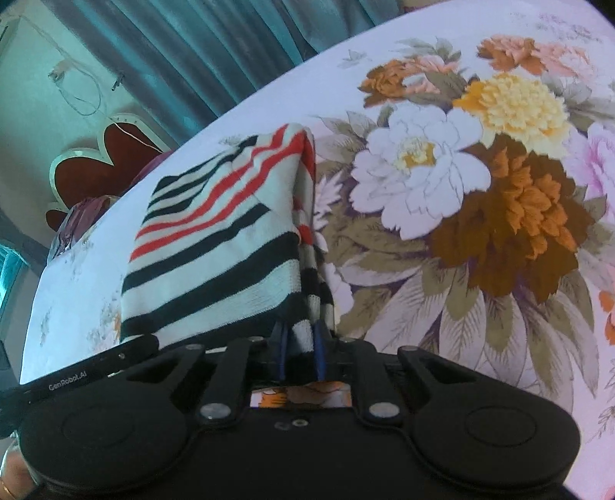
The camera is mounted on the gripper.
### How much farther away does pixel <276, 191> sit than pixel <206, 325> (metres)?
0.032 m

### pixel <404, 227> further than 0.093 m from cam
yes

### is pixel <360, 74> behind pixel <527, 207> depth-wise
yes

